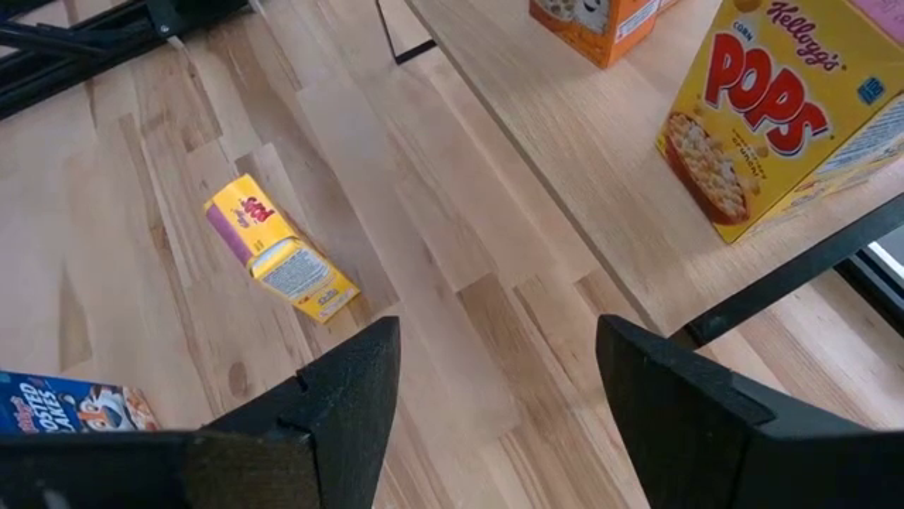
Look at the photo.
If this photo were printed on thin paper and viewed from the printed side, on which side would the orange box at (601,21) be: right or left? right
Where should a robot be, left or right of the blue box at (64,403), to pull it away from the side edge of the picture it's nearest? right
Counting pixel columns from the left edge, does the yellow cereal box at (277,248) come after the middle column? no
